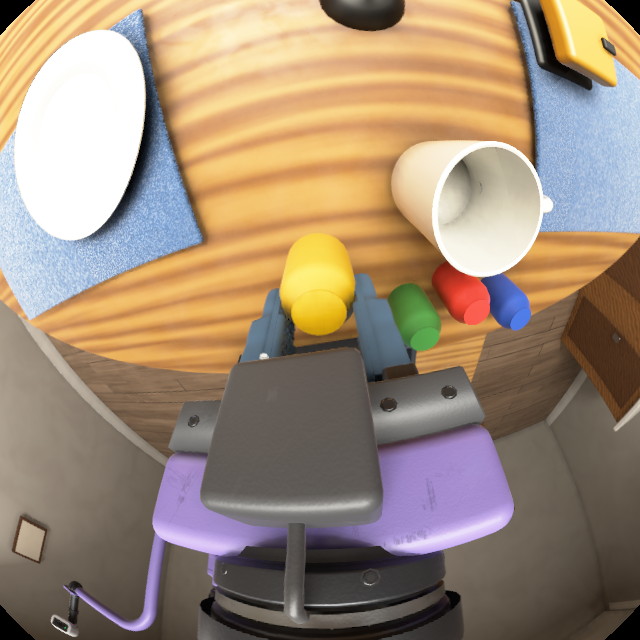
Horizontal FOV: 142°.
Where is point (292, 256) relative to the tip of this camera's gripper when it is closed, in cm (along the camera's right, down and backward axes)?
(-1.7, -2.6, 0.8)

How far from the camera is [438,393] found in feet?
0.212

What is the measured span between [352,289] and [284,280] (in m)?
0.036

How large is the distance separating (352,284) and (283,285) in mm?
36

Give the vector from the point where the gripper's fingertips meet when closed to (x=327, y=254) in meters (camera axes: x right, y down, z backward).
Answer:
(0.003, -0.024, 0.020)

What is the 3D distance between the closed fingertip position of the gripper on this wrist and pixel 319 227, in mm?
91

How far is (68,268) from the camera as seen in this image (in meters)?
0.209

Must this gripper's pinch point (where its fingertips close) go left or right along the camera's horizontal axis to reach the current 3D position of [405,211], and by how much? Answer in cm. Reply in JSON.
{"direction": "right", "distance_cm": 6.3}

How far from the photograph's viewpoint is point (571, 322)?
126.4 centimetres

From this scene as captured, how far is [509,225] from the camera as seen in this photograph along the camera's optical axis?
142mm

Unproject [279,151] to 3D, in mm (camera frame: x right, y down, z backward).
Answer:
(-33, -135, -175)

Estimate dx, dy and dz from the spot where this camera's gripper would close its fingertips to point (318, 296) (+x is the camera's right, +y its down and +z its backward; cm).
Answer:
(-0.2, 0.1, 3.4)

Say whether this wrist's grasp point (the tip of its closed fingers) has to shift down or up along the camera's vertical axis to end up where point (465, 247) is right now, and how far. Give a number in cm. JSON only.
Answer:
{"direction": "up", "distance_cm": 4.2}

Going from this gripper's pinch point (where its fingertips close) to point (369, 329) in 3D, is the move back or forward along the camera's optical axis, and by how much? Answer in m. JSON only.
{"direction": "back", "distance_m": 0.051}

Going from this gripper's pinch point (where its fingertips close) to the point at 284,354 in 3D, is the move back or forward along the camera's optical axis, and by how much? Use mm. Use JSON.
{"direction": "back", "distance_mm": 32}

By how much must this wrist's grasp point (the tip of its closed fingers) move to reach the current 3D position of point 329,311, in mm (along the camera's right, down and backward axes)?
(4, 8, 28)

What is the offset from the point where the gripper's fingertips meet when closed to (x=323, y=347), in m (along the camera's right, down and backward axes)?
(0.003, 0.043, -0.133)

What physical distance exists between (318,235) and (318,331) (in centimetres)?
6.6

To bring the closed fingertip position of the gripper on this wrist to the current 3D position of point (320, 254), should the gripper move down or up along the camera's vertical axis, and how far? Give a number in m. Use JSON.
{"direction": "up", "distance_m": 0.023}

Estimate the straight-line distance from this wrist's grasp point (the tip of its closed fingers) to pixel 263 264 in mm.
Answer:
105
